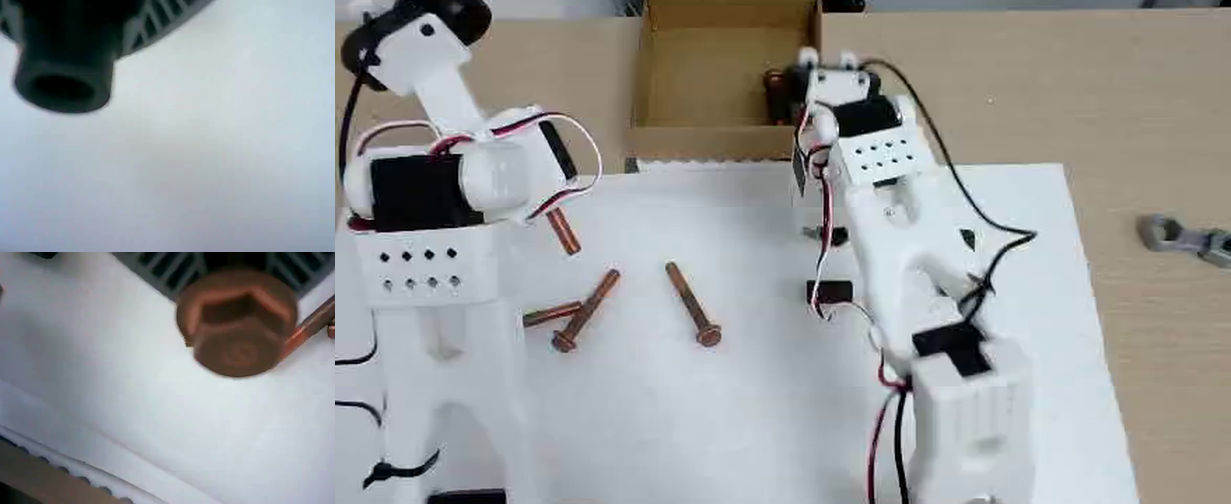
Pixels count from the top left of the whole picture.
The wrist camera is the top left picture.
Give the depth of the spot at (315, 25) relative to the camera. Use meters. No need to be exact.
0.14 meters
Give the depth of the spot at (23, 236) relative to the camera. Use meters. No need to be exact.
0.22 meters
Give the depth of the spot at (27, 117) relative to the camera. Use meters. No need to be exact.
0.17 meters
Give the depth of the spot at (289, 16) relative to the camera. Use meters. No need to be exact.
0.14 meters
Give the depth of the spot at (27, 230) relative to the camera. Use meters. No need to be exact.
0.22 meters
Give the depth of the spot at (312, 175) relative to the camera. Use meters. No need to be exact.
0.18 meters
